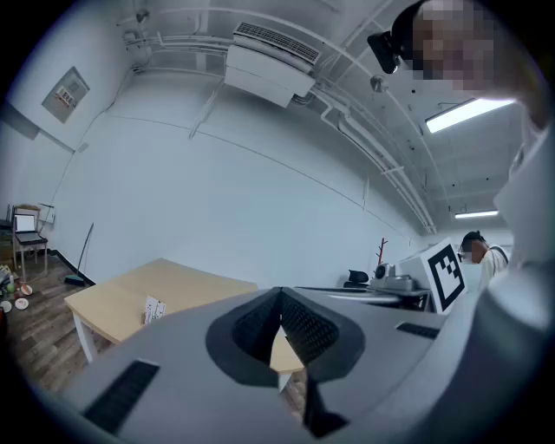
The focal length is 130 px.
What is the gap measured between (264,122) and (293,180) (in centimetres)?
83.6

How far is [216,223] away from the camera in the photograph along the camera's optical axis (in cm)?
117.2

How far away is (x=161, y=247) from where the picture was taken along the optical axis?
980mm

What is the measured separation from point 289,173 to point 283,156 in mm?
216

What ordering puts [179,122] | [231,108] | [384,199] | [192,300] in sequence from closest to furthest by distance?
1. [192,300]
2. [179,122]
3. [231,108]
4. [384,199]

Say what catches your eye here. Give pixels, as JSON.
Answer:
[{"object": "card holder", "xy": [153, 308]}]

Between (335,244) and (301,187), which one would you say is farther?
(335,244)

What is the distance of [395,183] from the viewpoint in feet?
5.933

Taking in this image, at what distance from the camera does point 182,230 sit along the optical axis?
1061 mm

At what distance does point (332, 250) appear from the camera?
161.3 centimetres

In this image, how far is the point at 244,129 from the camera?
51.41 inches

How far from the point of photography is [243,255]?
124.1cm

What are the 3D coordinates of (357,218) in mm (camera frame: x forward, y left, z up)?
(1818, -1208, 44)

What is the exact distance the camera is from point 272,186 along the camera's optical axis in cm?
138.1

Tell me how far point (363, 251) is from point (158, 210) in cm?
270.3

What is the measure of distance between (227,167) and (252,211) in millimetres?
518

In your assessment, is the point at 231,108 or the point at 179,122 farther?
the point at 231,108

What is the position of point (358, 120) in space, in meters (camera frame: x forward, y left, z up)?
(1.428, -1.151, 1.453)
